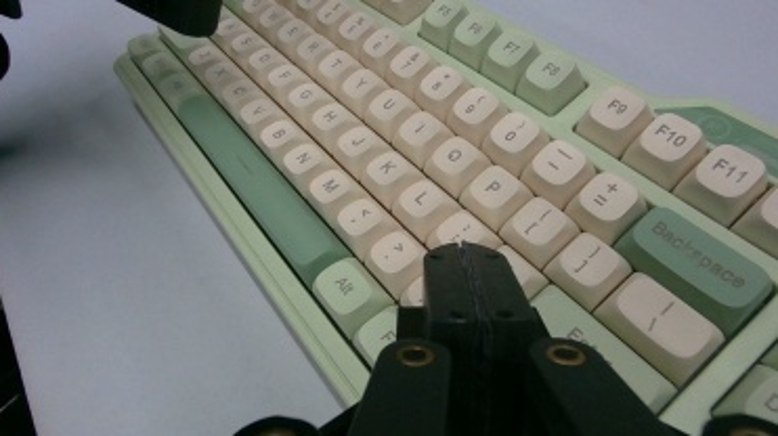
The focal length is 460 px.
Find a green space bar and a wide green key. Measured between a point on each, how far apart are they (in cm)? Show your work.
Green space bar: pixel (311, 248), depth ≈ 15.0 cm
Wide green key: pixel (720, 281), depth ≈ 11.5 cm
Offset across the image ≈ 11.3 cm
Depth offset = 15.0 − 11.5 = 3.5 cm
Total distance = √(offset across the image² + depth offset²) = √(11.3² + 3.5²) = 11.8 cm
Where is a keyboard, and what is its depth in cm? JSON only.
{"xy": [382, 131], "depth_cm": 17.3}
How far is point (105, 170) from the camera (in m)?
0.231
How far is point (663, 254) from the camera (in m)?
0.122
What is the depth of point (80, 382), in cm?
17.1
